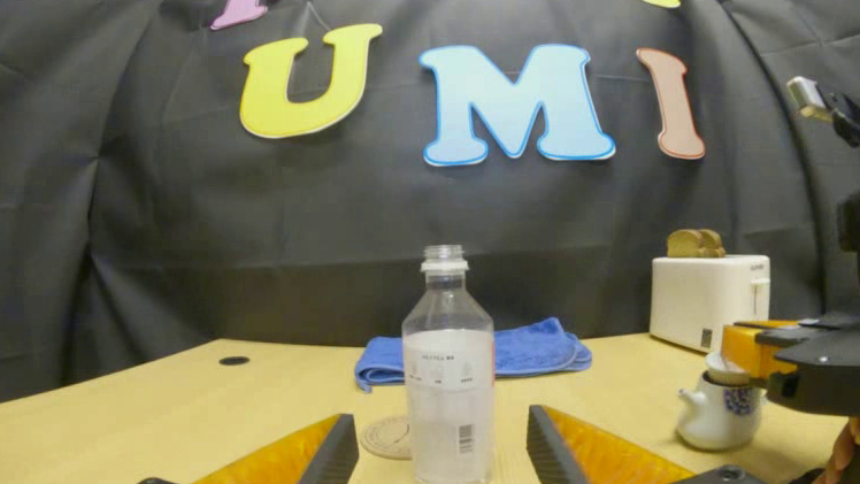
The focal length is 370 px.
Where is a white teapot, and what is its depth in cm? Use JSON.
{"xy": [722, 402], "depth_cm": 20.4}
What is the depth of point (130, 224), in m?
0.675
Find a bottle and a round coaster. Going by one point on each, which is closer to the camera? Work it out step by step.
Bottle: pixel (446, 325), depth: about 22.4 cm
Round coaster: pixel (385, 435), depth: about 33.4 cm
Comparison: 22.4 < 33.4
Answer: bottle
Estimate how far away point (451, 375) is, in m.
0.219
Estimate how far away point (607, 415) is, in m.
0.335
